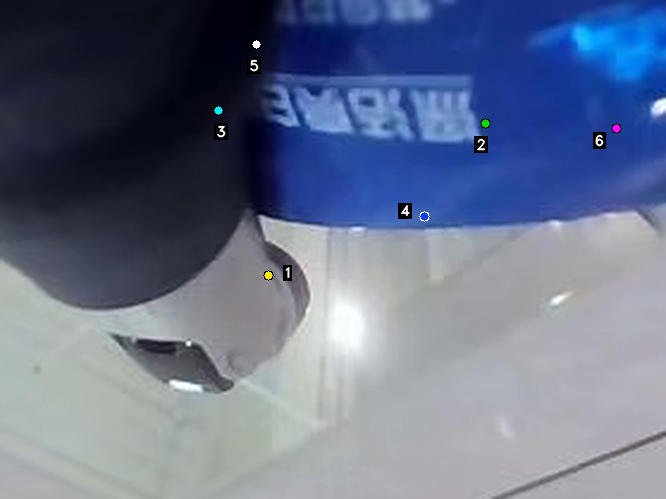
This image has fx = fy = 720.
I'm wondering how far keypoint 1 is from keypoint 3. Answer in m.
0.03 metres
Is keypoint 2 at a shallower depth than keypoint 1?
yes
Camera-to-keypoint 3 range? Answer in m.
0.06 metres
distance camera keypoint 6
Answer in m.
0.06 metres
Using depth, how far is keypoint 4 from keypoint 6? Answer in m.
0.02 metres
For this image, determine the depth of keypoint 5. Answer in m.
0.07 metres
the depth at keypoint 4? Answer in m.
0.08 metres
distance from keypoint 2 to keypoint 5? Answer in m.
0.02 metres
